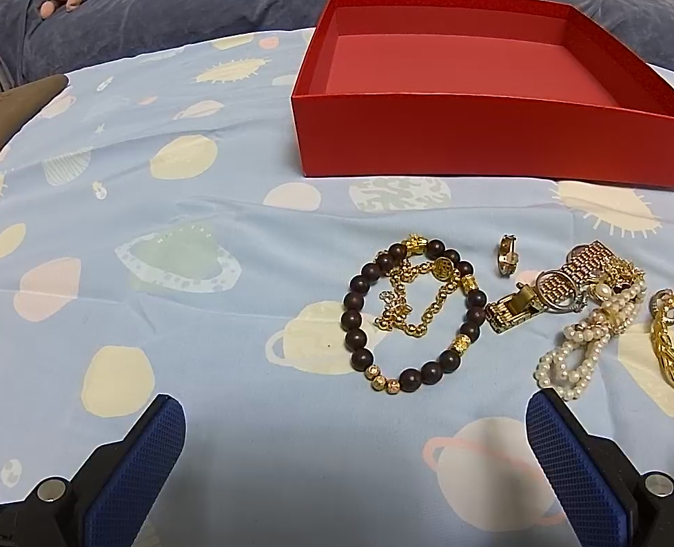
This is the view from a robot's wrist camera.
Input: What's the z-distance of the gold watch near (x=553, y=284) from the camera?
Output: ~16.7 cm
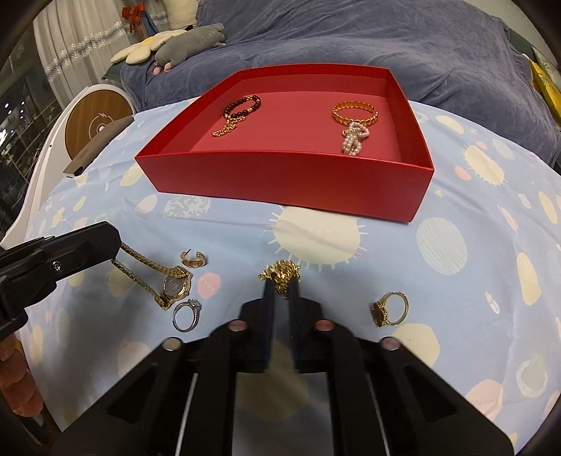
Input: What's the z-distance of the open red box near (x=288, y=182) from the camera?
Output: ~14.0 cm
